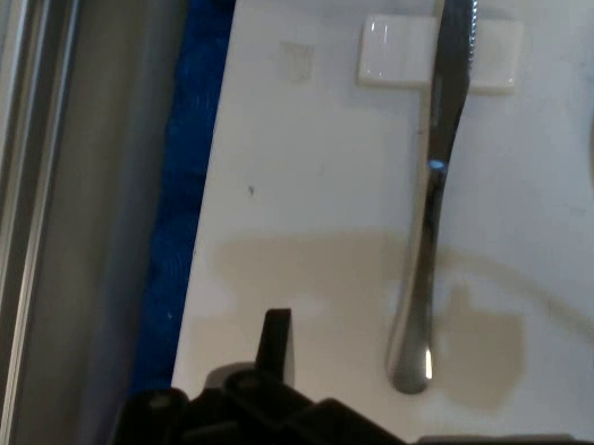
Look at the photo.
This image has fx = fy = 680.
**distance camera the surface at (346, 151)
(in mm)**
The camera is 349 millimeters from the surface at (346, 151).

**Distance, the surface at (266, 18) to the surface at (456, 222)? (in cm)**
Around 14.4 centimeters.

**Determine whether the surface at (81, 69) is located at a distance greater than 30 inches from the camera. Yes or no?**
No

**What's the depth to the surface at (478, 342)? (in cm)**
Depth: 33.5 centimeters.

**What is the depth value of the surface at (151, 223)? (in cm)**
Somewhere near 66.4 centimeters.

